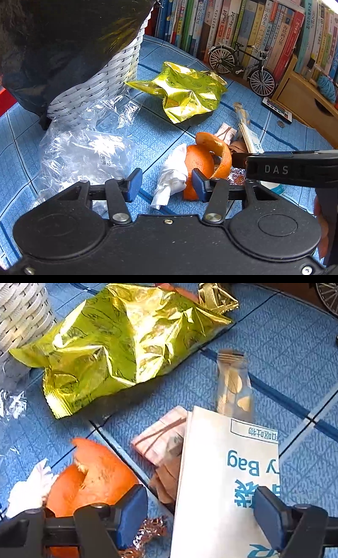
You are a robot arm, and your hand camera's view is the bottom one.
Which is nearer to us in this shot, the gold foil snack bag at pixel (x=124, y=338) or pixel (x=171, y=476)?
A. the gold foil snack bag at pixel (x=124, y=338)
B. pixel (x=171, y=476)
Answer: B
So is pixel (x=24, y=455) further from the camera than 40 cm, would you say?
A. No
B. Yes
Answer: A
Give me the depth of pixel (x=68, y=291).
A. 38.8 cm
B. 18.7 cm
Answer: A
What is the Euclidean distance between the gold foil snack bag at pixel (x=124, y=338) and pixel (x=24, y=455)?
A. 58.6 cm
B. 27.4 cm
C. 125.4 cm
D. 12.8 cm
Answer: D
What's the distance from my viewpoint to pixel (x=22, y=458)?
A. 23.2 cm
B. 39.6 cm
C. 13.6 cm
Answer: A
